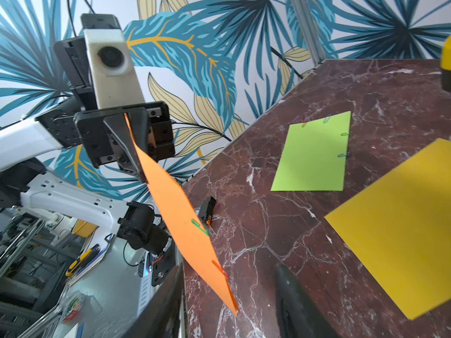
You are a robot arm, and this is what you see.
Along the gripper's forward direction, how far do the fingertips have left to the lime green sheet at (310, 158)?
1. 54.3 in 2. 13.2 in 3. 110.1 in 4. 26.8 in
2. 13.2 in
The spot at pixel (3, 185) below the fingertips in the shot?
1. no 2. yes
1. no
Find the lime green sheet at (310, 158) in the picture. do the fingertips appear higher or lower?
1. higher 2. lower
2. lower
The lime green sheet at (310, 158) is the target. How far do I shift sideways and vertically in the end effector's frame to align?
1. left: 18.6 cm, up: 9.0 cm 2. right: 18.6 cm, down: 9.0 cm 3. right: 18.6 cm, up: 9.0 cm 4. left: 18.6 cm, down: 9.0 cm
2. right: 18.6 cm, down: 9.0 cm
